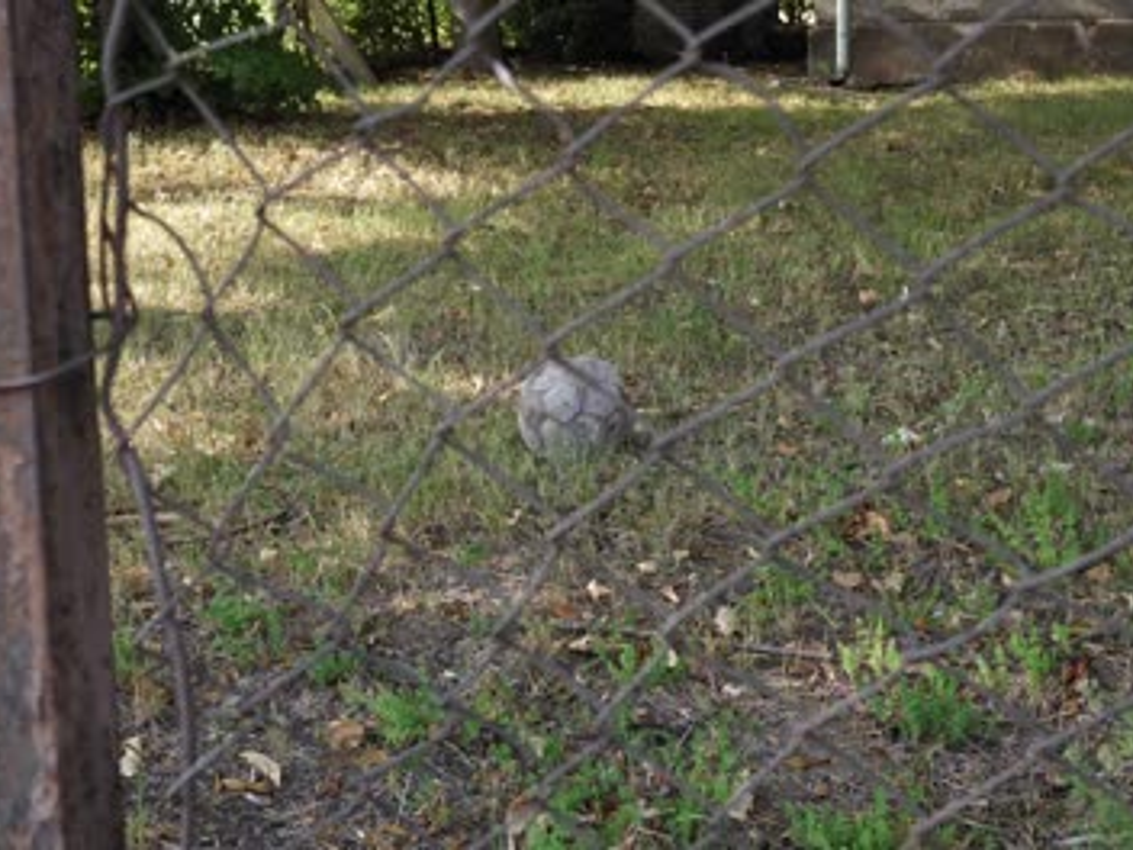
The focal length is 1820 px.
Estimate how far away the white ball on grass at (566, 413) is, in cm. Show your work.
Edges: (515, 409), (630, 409)
Actual size ≈ 24.8 cm
Size in pixels = 630 - 515 = 115 px
Depth = focal length × actual size / size in pixels = 1820 × 24.8 / 115 = 392.5 cm
